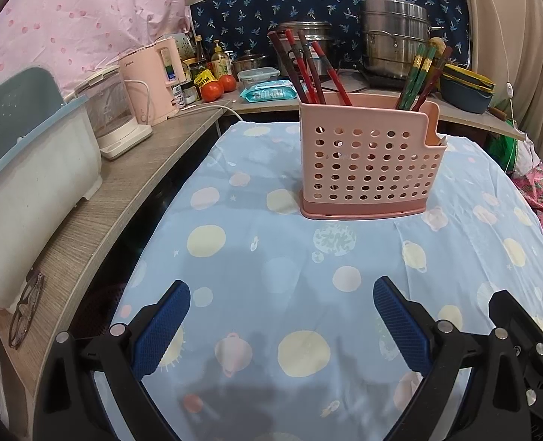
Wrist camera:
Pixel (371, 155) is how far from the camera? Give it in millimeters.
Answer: 229 mm
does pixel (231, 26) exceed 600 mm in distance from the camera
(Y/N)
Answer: Y
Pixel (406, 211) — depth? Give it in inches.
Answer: 11.0 in
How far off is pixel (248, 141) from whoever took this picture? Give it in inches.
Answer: 18.3 in
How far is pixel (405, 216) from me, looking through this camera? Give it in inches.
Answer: 10.9 in
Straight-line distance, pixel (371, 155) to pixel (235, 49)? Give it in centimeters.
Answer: 117.5 cm
